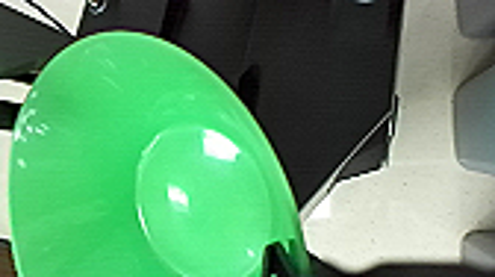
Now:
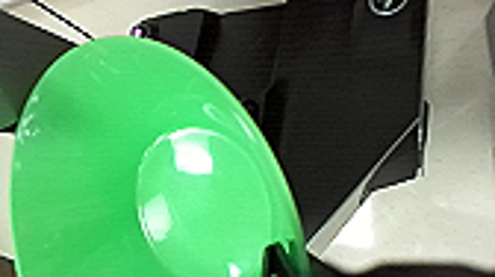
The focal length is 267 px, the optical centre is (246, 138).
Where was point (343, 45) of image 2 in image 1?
[319, 32]
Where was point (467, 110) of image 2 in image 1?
[427, 103]
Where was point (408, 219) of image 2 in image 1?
[368, 205]
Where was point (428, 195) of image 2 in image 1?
[388, 183]
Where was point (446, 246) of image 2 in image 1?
[400, 229]
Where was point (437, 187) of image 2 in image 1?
[396, 175]
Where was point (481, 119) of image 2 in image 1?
[439, 112]
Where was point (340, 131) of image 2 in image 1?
[313, 122]
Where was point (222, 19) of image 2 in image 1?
out of view
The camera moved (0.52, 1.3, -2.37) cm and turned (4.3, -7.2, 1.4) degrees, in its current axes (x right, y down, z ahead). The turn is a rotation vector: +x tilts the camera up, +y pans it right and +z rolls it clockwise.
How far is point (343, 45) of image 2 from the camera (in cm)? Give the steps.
Same point in image 1: (319, 32)
Lens distortion: small
Without the rotation = (319, 32) rotated by (-4.3, 7.2, -1.4) degrees = (352, 48)
Shift in x = 352 - 343 = 9 px, too small to triangulate
Depth ~ 42.8 cm
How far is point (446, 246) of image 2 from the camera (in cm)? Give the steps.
Same point in image 1: (400, 229)
Lens distortion: small
Without the rotation = (400, 229) rotated by (-4.3, 7.2, -1.4) degrees = (457, 257)
Shift in x = 457 - 446 = 11 px
Pixels from centre = 457 - 246 = 211 px
Depth = (focal length * move right - pixels from centre * move ahead) / shift = (267 * 0.52 - 211 * (-2.37)) / 11 = (138.84 - (-500.07)) / 11 = 638.91 / 11 = 58.1 cm
